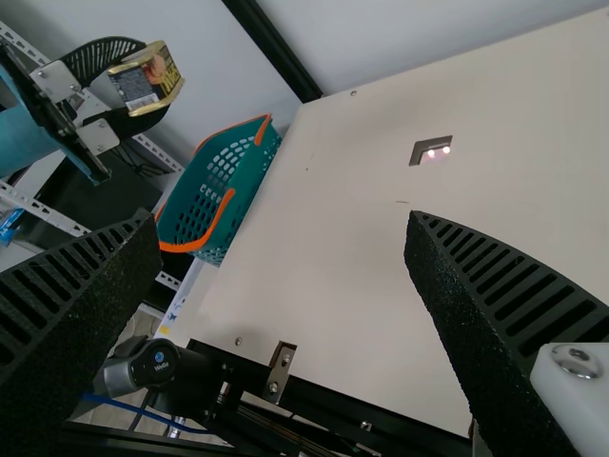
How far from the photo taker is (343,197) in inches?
25.65

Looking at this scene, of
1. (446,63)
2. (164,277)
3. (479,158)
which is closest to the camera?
(479,158)

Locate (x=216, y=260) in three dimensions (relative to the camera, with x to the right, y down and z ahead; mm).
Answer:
(-211, 77, 888)

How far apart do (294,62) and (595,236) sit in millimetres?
699

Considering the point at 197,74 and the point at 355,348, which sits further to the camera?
the point at 197,74

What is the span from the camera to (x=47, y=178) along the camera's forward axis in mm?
1103

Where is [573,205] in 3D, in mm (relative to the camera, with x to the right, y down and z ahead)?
(298, -25, 410)

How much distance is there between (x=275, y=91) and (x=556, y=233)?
2.577ft

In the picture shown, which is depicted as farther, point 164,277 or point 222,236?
point 164,277

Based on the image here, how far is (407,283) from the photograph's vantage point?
48.4cm

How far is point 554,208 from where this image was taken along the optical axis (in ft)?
1.383

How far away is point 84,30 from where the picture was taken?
3.525ft

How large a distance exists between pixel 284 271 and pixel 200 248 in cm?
23.2

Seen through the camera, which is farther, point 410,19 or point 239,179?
point 239,179

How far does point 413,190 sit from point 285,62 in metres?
0.481

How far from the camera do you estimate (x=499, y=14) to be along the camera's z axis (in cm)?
63.2

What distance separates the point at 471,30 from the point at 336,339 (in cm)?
59.5

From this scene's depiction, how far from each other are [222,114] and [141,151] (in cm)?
39.4

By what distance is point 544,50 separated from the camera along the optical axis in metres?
0.551

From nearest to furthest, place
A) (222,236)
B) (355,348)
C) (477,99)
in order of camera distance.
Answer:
(355,348) → (477,99) → (222,236)

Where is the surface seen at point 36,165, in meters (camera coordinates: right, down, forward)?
(-0.796, -0.186, 1.095)

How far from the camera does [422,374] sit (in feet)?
1.354

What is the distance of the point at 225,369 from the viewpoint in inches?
23.69
